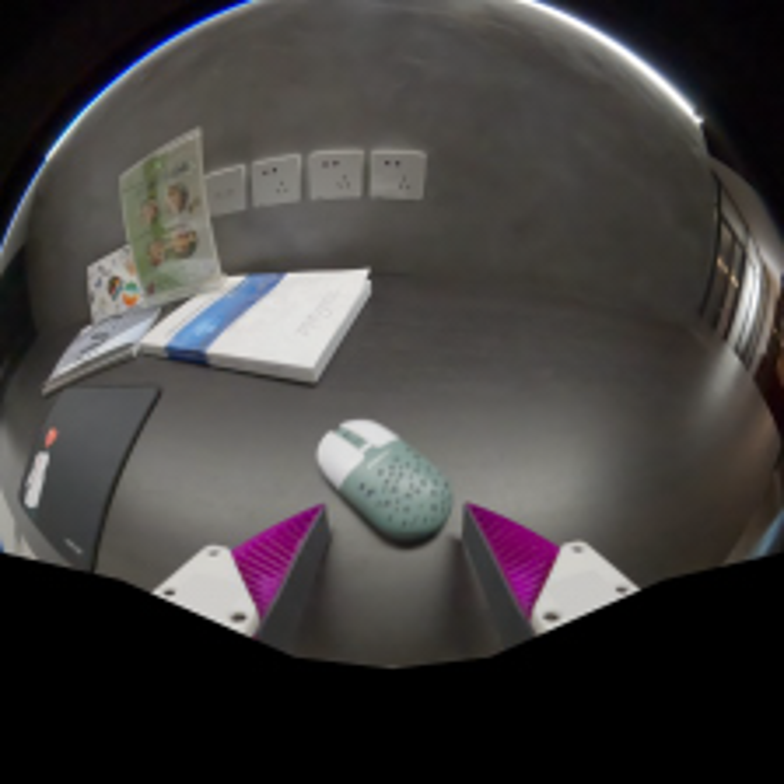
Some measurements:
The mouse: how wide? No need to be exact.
6 centimetres.

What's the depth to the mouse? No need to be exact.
19 centimetres.

